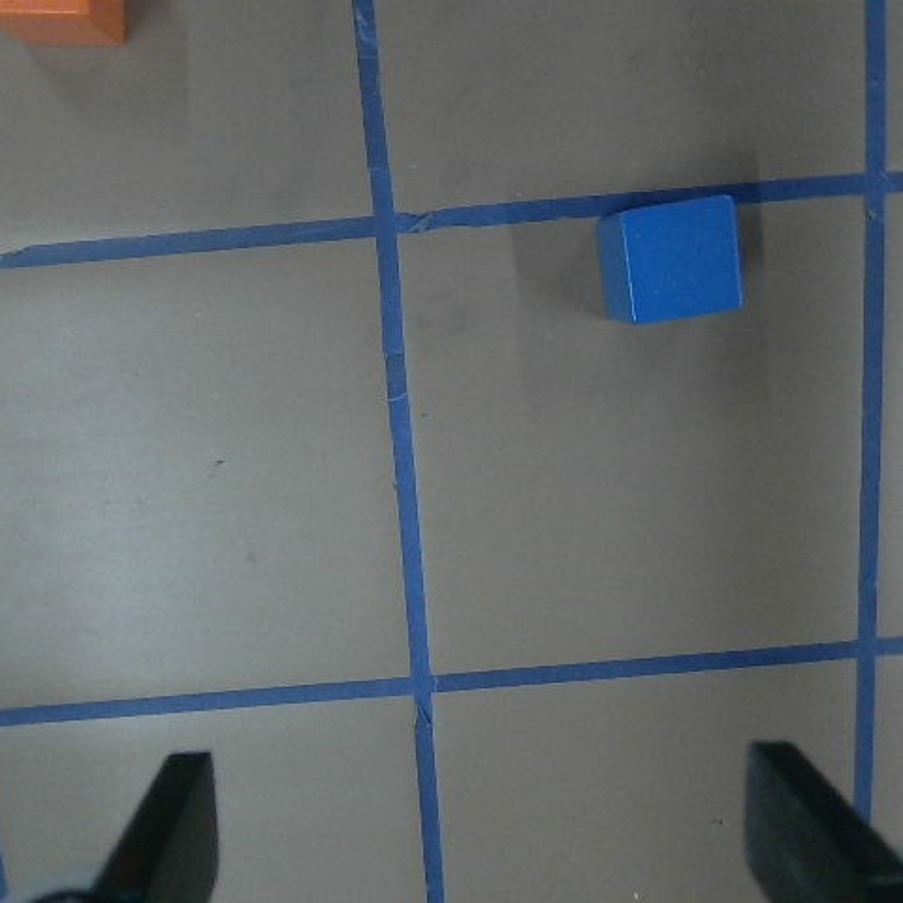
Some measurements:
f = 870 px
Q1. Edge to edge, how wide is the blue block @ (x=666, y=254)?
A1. 6.0 cm

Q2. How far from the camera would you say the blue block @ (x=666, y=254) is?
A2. Roughly 38.0 cm.

